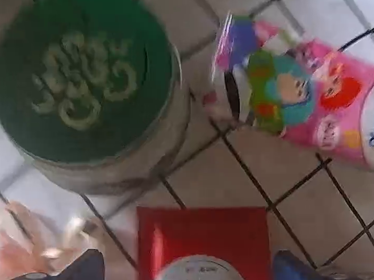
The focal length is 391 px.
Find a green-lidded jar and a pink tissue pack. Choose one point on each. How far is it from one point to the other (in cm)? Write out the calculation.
Green-lidded jar: pixel (83, 75), depth ≈ 12.1 cm
Pink tissue pack: pixel (313, 96), depth ≈ 18.4 cm
Gap across the image ≈ 9.6 cm
Depth gap = 18.4 - 12.1 = 6.3 cm
Total distance = √(gap across the image² + depth gap²) = √(9.6² + 6.3²) = 11.5 cm
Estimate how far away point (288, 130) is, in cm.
18.4
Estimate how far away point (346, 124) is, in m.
0.184
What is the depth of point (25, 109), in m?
0.120
